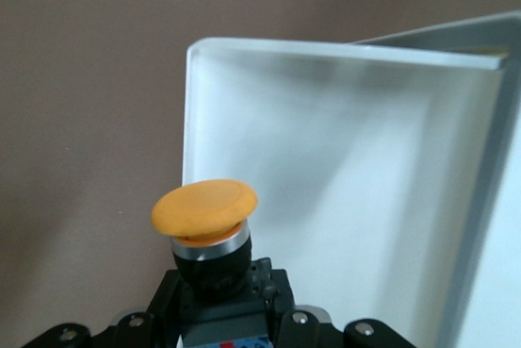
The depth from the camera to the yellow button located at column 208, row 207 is fourteen centimetres.
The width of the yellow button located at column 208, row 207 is four centimetres.
